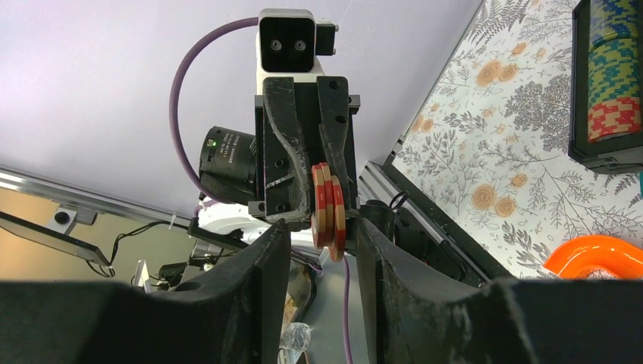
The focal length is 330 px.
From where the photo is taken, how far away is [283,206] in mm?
212

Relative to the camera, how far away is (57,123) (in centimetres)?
62.0

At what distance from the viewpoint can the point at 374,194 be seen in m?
0.74

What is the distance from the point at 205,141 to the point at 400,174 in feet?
1.51

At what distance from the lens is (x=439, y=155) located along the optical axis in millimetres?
586

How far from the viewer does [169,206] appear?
747mm

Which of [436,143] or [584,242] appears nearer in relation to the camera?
[584,242]

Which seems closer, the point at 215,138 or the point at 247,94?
the point at 215,138

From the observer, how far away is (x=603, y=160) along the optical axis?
0.31 meters

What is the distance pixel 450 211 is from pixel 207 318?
51.9 centimetres

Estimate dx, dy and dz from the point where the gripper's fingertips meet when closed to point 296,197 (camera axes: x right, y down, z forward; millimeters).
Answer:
(-16, -11, 45)

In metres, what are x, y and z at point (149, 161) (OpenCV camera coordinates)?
(-0.371, -0.050, 0.691)

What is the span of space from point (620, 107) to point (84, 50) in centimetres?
76.8

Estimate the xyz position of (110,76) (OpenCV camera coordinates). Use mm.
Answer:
(-399, -202, 604)

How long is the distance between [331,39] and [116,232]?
71.2 cm

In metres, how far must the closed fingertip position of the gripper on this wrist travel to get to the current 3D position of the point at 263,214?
0.09

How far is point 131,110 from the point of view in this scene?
2.093 feet

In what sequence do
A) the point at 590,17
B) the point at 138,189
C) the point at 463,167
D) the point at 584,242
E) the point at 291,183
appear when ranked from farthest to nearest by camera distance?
the point at 138,189 → the point at 463,167 → the point at 590,17 → the point at 584,242 → the point at 291,183

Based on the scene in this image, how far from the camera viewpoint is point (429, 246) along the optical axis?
52.2 centimetres

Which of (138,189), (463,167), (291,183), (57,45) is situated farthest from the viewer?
(138,189)

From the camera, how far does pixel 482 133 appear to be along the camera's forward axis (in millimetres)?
513

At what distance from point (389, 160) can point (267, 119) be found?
0.55m

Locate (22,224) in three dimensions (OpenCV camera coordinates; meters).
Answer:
(-0.537, 0.070, 0.576)

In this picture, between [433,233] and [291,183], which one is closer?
[291,183]

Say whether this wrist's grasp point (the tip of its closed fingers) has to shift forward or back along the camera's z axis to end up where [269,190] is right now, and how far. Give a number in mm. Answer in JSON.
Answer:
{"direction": "forward", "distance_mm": 67}

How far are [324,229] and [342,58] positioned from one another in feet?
2.02

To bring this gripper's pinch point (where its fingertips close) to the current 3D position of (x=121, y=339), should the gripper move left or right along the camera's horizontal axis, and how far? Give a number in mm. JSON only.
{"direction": "left", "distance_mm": 20}
